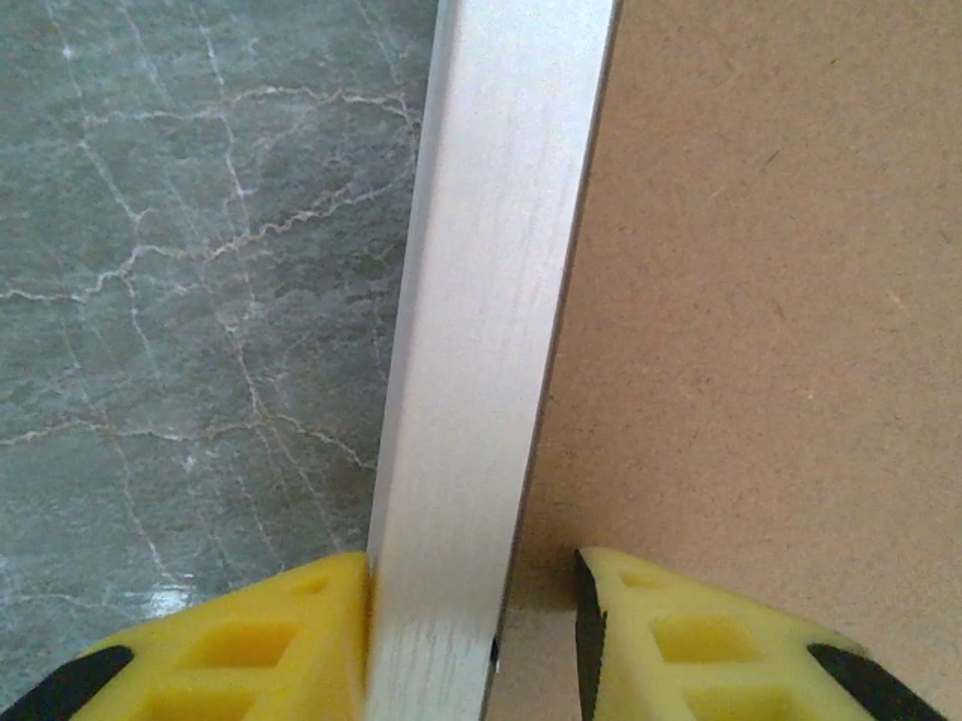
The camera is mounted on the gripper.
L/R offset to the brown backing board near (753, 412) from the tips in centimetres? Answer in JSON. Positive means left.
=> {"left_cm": -4.9}
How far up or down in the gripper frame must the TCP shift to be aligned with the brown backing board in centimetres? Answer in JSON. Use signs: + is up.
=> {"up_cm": 1.7}
